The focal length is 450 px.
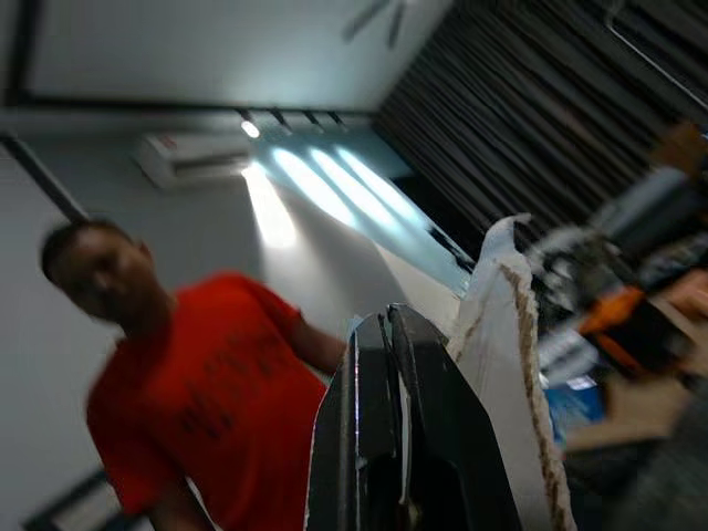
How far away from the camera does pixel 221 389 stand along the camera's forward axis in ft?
2.803

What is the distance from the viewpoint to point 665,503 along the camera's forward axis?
0.278 metres

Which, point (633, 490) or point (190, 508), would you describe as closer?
point (633, 490)

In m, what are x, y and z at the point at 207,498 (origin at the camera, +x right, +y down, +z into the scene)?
(-0.277, 0.453, 0.846)

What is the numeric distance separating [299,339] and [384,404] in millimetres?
959

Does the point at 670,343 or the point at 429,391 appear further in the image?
the point at 670,343

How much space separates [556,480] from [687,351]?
574 mm

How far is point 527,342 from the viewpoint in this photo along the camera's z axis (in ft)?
0.327

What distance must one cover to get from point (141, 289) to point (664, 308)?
844 millimetres

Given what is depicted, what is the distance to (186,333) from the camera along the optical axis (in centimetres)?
89.0

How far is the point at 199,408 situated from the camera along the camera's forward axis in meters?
0.832

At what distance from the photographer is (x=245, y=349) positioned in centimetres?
92.0

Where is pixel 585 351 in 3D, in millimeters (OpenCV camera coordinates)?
(372, 148, 719)

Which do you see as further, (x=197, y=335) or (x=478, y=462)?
(x=197, y=335)

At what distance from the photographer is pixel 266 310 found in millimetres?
1002

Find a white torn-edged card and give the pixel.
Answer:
(505, 365)

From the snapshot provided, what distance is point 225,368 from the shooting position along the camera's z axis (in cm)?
87.6

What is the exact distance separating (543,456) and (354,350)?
39 millimetres
